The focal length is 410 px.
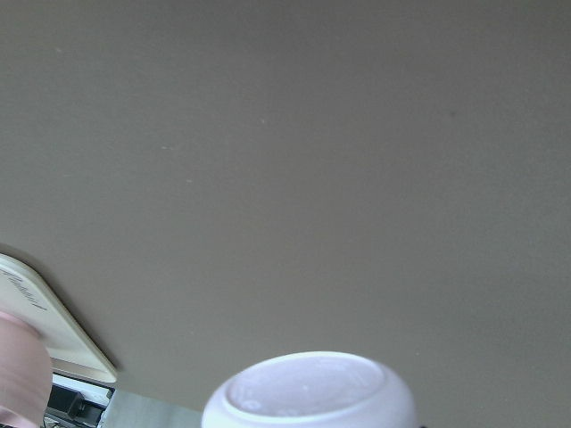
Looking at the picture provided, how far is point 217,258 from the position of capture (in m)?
0.297

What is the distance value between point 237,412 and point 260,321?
0.170 m

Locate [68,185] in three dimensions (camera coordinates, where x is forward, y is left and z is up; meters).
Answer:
(0.272, 0.143, 0.020)

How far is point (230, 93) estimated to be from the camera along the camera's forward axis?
0.188m

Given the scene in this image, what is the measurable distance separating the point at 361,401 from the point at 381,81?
14.5 centimetres

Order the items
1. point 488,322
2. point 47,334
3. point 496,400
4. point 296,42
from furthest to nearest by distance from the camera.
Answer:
point 47,334
point 496,400
point 488,322
point 296,42

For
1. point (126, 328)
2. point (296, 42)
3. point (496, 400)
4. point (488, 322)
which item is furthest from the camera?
point (126, 328)

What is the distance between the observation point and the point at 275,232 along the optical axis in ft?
0.849

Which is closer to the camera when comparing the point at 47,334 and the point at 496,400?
the point at 496,400

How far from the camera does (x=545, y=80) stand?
0.497ft

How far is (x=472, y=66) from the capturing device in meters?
0.154

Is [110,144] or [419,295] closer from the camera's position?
[110,144]

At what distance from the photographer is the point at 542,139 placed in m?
0.169

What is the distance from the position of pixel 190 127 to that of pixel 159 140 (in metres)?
0.023

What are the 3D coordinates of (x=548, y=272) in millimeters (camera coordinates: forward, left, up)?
(228, -145, -31)

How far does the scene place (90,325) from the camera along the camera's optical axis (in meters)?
0.465

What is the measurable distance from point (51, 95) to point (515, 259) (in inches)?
10.32

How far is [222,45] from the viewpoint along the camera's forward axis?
0.561ft

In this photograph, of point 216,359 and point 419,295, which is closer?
point 419,295

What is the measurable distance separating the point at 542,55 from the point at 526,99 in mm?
18

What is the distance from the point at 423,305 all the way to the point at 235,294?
144 millimetres

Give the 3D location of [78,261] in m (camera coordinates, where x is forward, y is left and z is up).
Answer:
(0.353, 0.176, -0.039)

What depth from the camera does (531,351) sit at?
295 millimetres
